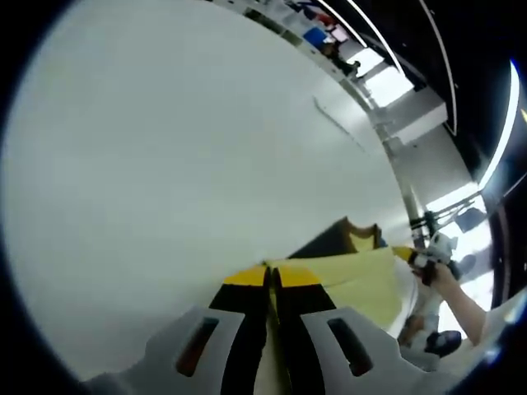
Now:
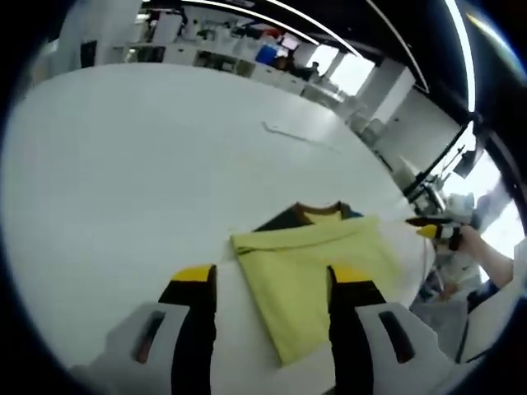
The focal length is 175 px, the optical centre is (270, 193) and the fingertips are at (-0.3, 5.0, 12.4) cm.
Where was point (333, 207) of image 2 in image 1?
[370, 230]
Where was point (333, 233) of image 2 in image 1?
[367, 264]
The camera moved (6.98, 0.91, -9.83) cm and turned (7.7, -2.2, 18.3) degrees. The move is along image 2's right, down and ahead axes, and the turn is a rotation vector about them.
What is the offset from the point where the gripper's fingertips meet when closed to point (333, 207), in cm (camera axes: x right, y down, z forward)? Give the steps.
In image 1: (370, 230)
Lens distortion: too large to triangulate
Depth by eye ≈ 35.5 cm
Right of the camera ≈ 13.5 cm
Down from the camera ≈ 3.1 cm
Offset = (right, down, depth) - fingertips = (13.5, 3.1, 35.5) - (-0.3, 5.0, 12.4) = (13.8, -1.9, 23.1) cm
Between the fingers? no
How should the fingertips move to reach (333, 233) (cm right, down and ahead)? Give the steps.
In image 1: (367, 264)
Lens distortion: too large to triangulate
Depth by eye ≈ 29.6 cm
Right of the camera ≈ 11.3 cm
Down from the camera ≈ 7.2 cm
Offset = (right, down, depth) - fingertips = (11.3, 7.2, 29.6) - (-0.3, 5.0, 12.4) = (11.6, 2.2, 17.2) cm
Between the fingers? no
